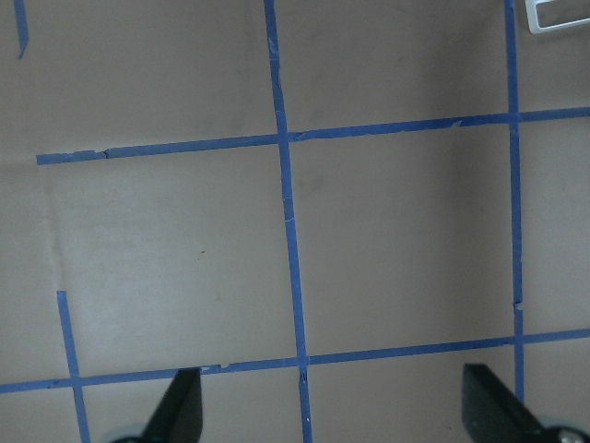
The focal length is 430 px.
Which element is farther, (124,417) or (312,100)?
(124,417)

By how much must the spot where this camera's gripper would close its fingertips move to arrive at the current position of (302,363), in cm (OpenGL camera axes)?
(-0.5, -9.7, -30.9)

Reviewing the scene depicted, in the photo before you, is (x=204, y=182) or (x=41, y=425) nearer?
(x=204, y=182)

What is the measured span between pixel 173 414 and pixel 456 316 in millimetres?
409

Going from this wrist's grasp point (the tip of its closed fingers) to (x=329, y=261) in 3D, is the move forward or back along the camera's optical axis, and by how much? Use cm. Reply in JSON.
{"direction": "forward", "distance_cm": 29.4}

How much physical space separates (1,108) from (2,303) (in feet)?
0.662

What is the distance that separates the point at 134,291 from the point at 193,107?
0.201m

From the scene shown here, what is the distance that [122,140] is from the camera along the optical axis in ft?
1.419

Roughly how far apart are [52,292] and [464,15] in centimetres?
50.8

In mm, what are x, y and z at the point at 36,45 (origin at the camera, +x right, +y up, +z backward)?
(-255, 172, -418)

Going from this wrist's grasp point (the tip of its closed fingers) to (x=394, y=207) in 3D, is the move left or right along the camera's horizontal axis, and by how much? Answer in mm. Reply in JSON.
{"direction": "right", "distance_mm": 90}

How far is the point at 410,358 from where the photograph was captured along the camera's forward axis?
471 millimetres

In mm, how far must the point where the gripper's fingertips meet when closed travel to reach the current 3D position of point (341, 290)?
301

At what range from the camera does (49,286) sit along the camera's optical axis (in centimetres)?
45.1

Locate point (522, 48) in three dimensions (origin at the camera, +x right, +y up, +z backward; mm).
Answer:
(226, 174, -429)

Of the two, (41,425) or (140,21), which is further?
(41,425)

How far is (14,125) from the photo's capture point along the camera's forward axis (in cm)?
42.7

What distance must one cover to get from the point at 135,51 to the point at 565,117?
43.9 cm

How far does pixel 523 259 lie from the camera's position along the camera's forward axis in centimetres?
45.9

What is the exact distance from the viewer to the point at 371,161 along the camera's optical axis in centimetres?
44.1

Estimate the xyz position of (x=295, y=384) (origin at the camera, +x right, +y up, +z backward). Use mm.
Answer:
(-2, -179, -472)

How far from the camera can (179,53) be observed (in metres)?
0.422

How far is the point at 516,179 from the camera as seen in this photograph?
447 millimetres

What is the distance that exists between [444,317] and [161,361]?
0.311 metres

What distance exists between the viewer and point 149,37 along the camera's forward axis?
1.376 ft
